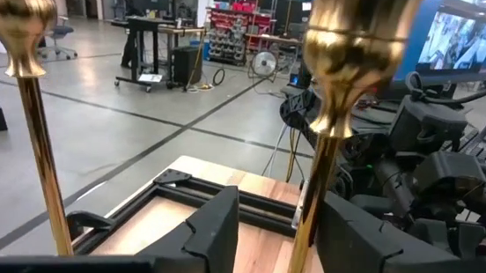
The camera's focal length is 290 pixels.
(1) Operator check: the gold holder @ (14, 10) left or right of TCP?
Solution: The lateral correction needed for the gold holder @ (14, 10) is to the left.
